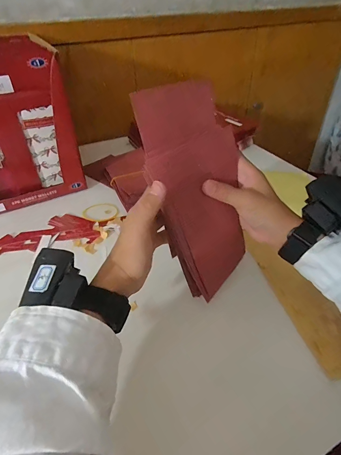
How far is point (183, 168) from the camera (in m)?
0.299
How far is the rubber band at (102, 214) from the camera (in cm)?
52.0
